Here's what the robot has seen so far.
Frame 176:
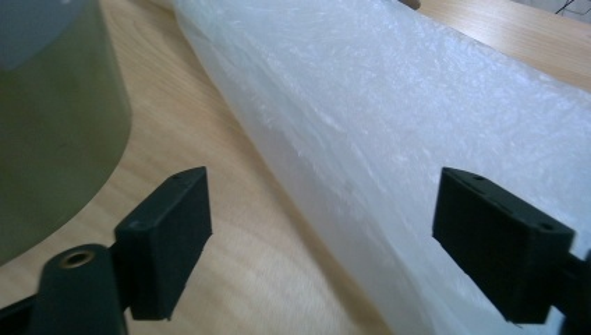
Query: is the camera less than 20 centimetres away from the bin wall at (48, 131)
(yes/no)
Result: Yes
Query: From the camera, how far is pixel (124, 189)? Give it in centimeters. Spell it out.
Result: Fifteen centimetres
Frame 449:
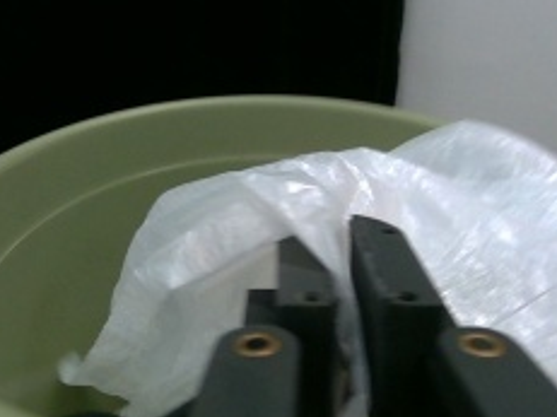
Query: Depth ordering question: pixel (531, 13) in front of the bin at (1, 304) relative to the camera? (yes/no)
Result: No
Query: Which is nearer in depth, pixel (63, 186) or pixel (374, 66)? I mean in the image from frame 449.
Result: Pixel (63, 186)
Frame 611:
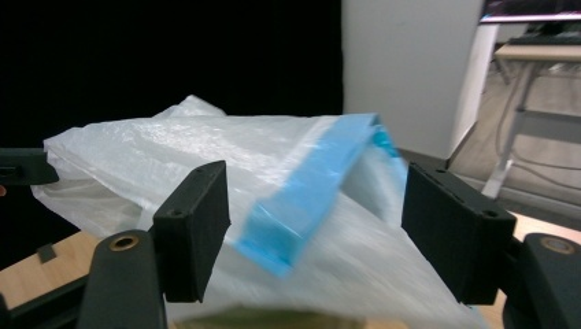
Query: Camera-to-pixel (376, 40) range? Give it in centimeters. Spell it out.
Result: One hundred seventy-six centimetres
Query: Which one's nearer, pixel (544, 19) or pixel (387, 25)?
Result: Pixel (544, 19)
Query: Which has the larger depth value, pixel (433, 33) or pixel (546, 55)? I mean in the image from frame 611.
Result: Pixel (433, 33)
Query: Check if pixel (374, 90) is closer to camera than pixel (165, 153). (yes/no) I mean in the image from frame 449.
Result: No
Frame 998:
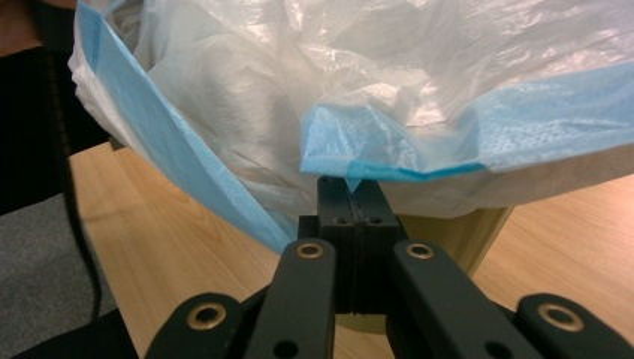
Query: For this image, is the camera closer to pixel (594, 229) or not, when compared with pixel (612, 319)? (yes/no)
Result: No
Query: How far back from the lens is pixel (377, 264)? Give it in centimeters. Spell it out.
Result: Eight centimetres
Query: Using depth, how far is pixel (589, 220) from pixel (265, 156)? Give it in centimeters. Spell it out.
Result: Thirty-four centimetres
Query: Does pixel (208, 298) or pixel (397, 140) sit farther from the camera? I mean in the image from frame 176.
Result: Pixel (397, 140)
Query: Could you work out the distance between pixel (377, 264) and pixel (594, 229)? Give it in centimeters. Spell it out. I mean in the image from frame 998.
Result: Thirty-four centimetres
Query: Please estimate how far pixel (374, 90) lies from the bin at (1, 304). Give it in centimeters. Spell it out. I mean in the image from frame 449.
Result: One hundred sixty-four centimetres
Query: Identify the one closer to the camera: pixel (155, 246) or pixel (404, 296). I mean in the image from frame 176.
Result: Pixel (155, 246)
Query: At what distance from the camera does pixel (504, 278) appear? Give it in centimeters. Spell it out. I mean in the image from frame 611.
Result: Six centimetres
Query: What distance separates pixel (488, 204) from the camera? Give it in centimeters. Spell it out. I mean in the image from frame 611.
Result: Seven centimetres
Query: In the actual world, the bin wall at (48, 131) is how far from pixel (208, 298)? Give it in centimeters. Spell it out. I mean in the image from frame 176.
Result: Nine centimetres
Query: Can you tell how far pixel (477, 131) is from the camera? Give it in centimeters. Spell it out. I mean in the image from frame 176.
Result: Nineteen centimetres
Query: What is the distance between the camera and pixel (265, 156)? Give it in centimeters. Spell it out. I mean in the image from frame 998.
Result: Thirteen centimetres
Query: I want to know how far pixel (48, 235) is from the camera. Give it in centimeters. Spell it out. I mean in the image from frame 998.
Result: One hundred twenty-five centimetres
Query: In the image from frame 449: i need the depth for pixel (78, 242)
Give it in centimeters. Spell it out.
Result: Twenty-four centimetres
